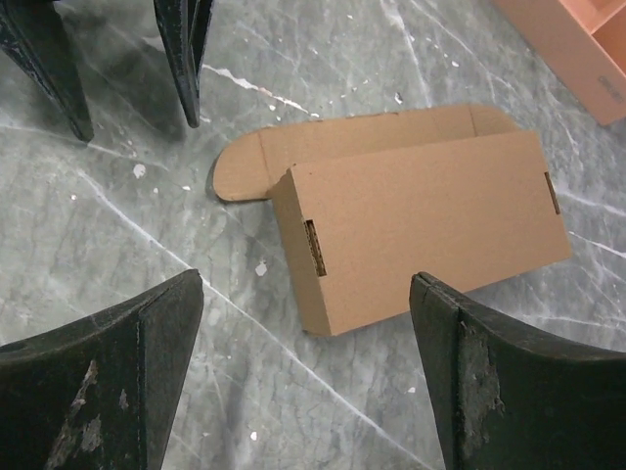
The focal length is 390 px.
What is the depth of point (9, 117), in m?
0.214
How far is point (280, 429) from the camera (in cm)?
23.0
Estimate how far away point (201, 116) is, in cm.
24.9
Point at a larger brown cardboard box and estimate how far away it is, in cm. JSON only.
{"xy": [464, 211], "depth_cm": 23.4}
